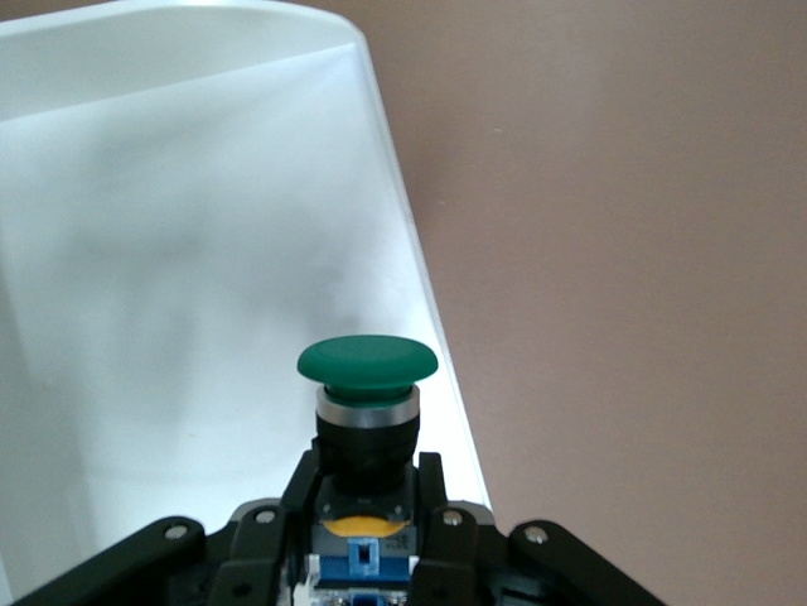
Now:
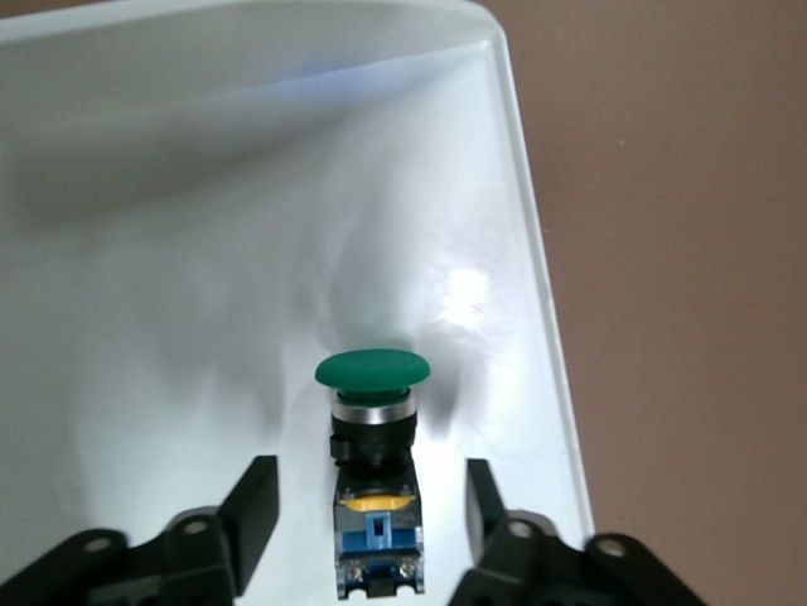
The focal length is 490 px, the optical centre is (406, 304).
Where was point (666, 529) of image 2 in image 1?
[566, 453]
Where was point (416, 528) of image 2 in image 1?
moved
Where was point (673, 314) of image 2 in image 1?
[552, 265]
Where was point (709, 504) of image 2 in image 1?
[601, 429]
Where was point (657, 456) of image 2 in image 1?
[551, 387]
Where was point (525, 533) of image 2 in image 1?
on the gripper
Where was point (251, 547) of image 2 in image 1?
on the gripper
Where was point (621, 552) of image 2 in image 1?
on the gripper
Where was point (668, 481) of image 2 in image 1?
[564, 410]
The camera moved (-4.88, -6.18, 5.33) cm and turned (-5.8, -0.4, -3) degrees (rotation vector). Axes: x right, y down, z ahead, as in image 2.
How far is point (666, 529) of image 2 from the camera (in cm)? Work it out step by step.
Same point in image 1: (566, 453)
Lens distortion: small
Without the rotation = (566, 453) rotated by (5.8, 0.4, 3) degrees = (559, 409)
Disparity in y = 409 - 529 = -120 px
Pixels from centre = 409 - 304 = 105 px
Depth = (focal length × move down - pixels from centre × move ahead) / disparity = (490 × (-6.18) - 105 × 5.33) / (-120) = (-3028.2 - 559.65) / (-120) = -3587.85 / (-120) = 29.9 cm
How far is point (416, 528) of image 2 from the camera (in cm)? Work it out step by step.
Same point in image 1: it moved, so can't triangulate
Depth ≈ 17.3 cm
